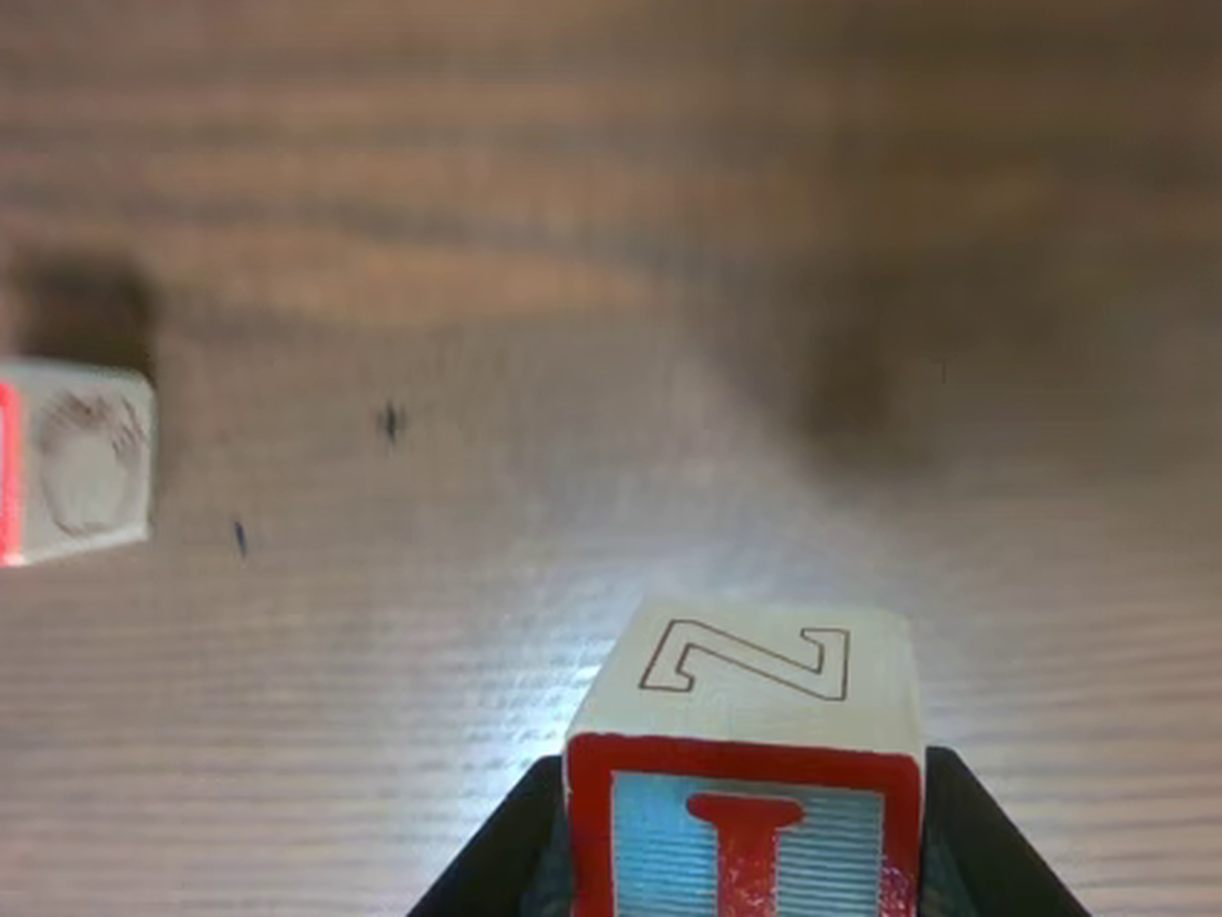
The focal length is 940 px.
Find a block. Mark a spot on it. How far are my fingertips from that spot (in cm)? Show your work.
Where the fingertips would meet: pixel (724, 826), depth: about 9.5 cm
Block: pixel (745, 756), depth: about 7.6 cm
Forward = object depth - fingertip depth = 7.6 - 9.5 = -1.9 cm
Right of the fingertips: about 0.2 cm
Down from the fingertips: about -1.3 cm
Total distance = sqrt(forward^2 + right^2 + down^2) = sqrt((-1.9)^2 + 0.2^2 + (-1.3)^2) = 2.3 cm
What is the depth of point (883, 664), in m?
0.092
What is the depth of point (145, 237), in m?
0.172
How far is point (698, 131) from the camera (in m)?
0.156
